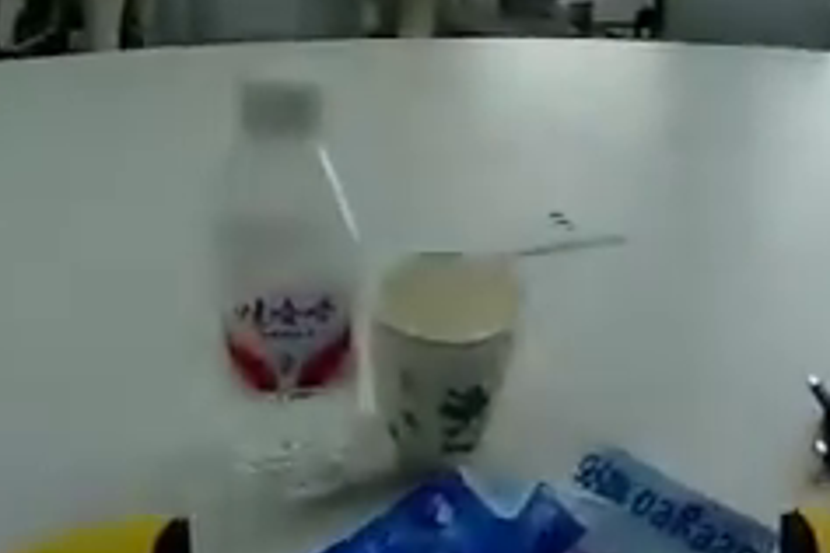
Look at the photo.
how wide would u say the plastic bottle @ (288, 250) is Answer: Around 4.8 centimetres.
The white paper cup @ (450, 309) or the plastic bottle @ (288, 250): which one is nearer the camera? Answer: The plastic bottle.
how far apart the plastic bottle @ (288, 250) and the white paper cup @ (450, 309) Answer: Around 8.1 centimetres.
